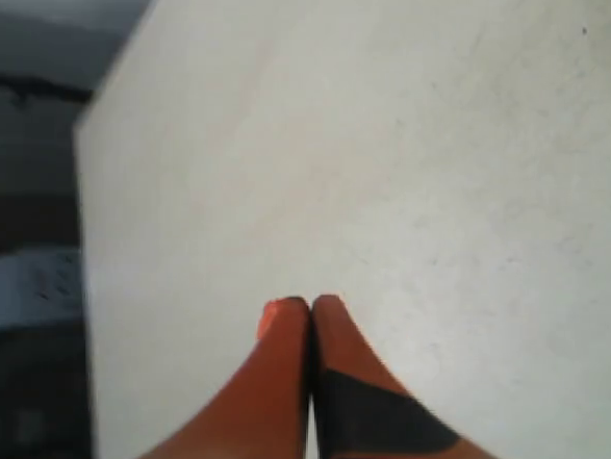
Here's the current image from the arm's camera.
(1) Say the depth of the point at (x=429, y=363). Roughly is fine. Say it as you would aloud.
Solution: Two hundred sixty-one millimetres
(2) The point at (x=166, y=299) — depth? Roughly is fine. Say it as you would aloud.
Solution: Four hundred seventy-one millimetres
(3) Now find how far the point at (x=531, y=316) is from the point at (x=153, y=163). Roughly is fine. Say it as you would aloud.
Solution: Three hundred ninety-three millimetres
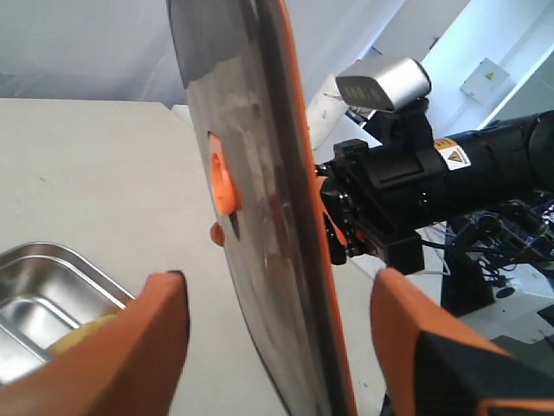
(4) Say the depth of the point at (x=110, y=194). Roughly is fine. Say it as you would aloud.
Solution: Six hundred twelve millimetres
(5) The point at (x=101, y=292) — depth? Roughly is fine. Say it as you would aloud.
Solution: Four hundred seven millimetres
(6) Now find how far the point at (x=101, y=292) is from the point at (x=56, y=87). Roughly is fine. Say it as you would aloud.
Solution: Five hundred forty-eight millimetres
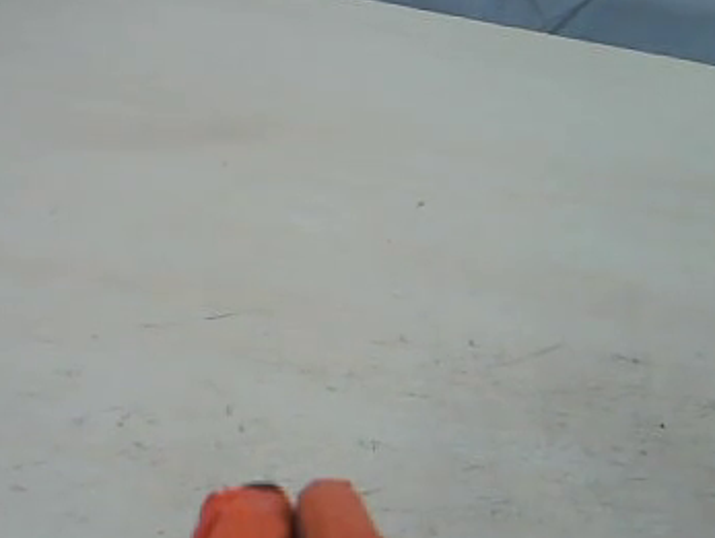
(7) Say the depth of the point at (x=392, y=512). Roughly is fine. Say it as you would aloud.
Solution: Three hundred twenty-six millimetres
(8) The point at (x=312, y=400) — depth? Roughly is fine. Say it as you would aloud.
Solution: Three hundred fifty-eight millimetres
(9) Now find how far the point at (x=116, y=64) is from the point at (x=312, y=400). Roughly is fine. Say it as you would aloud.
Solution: Two hundred forty-seven millimetres
